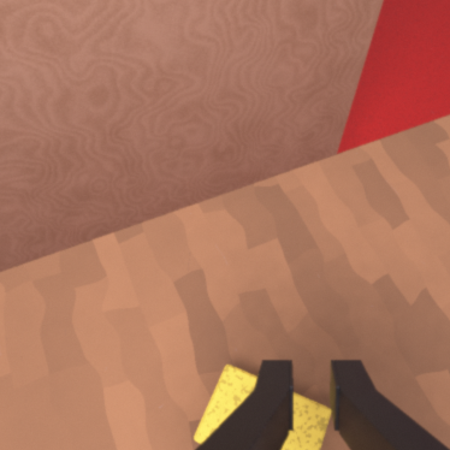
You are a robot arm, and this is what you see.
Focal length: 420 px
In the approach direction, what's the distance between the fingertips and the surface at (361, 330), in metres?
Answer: roughly 0.213 m
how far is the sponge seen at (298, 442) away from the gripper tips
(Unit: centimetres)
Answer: roughly 19.0 cm
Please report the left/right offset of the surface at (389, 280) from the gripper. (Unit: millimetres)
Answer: right: 93 mm
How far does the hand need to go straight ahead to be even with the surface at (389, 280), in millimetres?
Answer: roughly 249 mm
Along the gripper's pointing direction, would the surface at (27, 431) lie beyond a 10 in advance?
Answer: nope
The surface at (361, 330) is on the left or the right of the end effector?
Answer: right
